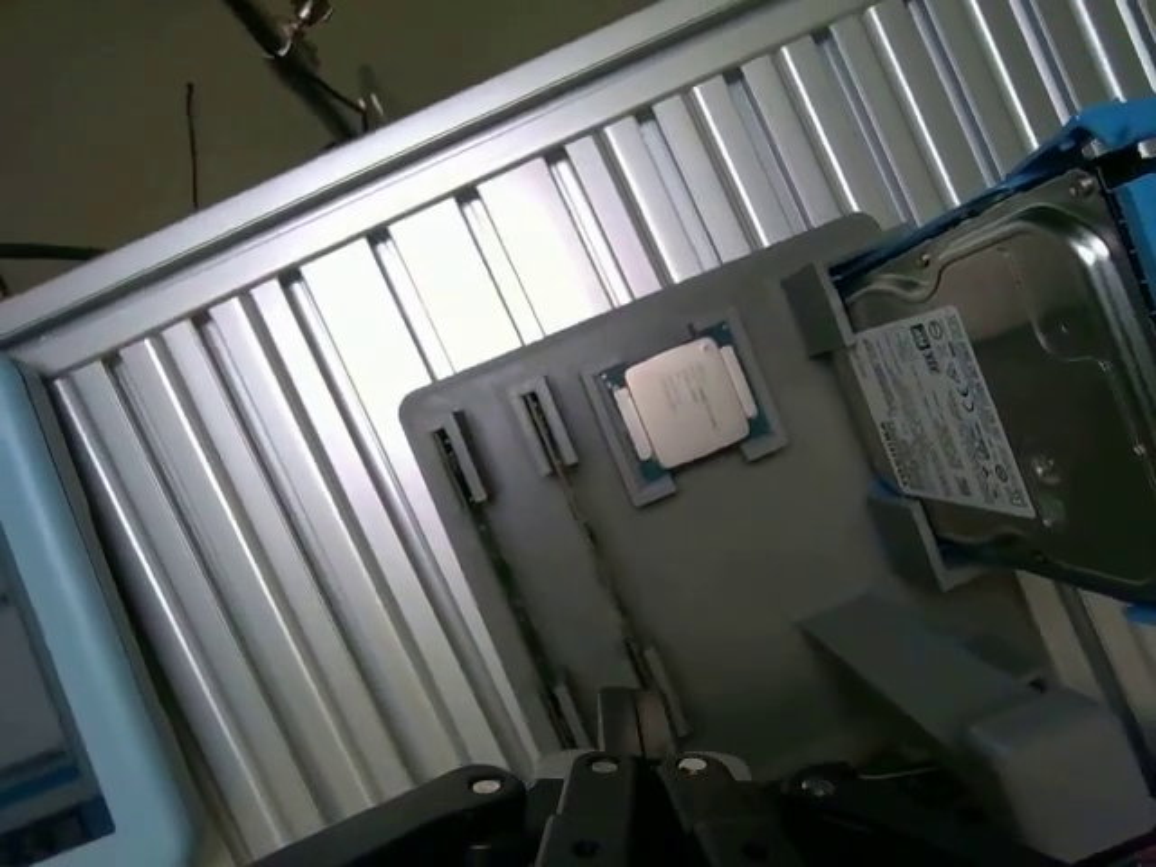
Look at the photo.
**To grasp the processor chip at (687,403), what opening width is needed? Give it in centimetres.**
Maybe 3.7 centimetres.

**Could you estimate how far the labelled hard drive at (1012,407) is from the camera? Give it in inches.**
The depth is 7.1 inches.

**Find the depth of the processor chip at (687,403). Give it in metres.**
The camera is 0.271 metres from the processor chip at (687,403).

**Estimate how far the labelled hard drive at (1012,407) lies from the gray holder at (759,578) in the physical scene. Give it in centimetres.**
My estimate is 13.0 centimetres.

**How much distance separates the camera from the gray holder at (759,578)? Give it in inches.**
Depth: 11.3 inches.

